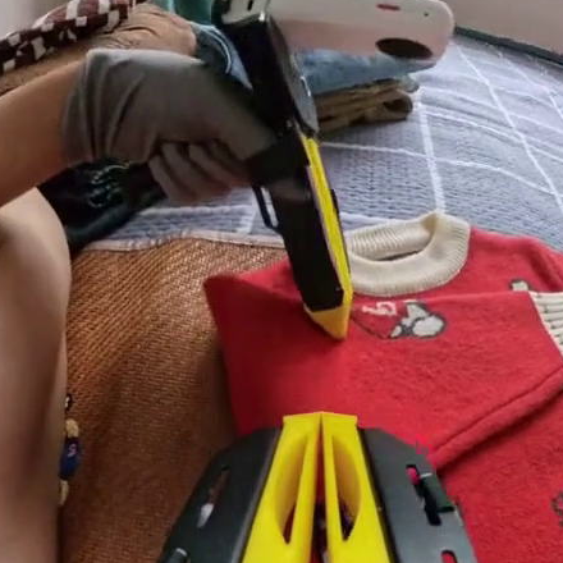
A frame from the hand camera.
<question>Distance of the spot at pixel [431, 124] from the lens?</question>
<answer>~24.4 in</answer>
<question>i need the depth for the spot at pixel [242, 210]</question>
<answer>~16.8 in</answer>
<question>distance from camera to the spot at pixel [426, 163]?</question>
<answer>~20.3 in</answer>
